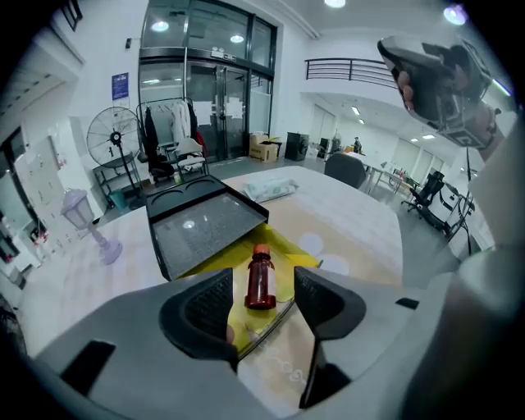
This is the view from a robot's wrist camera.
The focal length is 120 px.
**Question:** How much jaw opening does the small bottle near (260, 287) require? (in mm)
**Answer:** That'd be about 43 mm.

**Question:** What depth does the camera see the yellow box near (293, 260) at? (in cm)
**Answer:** The camera is 25.3 cm from the yellow box near (293, 260).

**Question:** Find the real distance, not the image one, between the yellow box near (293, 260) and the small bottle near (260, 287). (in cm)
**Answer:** roughly 11.0 cm

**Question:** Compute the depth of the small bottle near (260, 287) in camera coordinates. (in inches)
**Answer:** Depth: 6.7 in.

